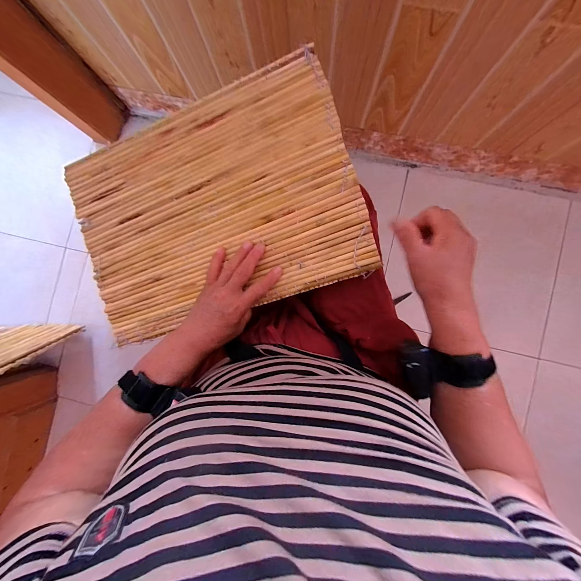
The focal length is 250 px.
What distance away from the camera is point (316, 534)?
0.146 m

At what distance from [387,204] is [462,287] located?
1.954 ft

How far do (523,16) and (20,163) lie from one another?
4.893 ft

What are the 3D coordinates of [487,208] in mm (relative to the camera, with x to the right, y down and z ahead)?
(608, -253, 767)

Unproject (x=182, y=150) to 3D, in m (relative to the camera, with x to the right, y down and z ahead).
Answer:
(-0.163, -0.211, 0.373)

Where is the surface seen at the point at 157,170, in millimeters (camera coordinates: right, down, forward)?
(-206, -187, 385)

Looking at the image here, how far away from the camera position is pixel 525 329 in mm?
741

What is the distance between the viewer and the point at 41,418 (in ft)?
2.584

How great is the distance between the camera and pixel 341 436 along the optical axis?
19.9cm

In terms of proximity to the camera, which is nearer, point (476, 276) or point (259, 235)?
point (259, 235)

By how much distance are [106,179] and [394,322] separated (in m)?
0.512

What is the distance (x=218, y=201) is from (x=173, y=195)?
7.4 centimetres

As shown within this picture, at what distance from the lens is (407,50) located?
47.4 centimetres

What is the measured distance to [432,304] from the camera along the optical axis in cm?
27.9

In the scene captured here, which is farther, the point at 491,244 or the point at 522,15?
the point at 491,244

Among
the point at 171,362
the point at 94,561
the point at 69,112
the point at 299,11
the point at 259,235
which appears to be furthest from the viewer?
the point at 69,112

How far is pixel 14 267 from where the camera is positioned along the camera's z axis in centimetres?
88.4

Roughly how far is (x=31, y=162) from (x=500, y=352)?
5.871ft

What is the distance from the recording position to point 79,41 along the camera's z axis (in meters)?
0.615

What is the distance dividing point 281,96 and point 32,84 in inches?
28.61

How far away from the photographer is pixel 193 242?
15.04 inches

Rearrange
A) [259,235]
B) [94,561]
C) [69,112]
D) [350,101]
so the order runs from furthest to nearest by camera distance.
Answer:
[69,112], [350,101], [259,235], [94,561]
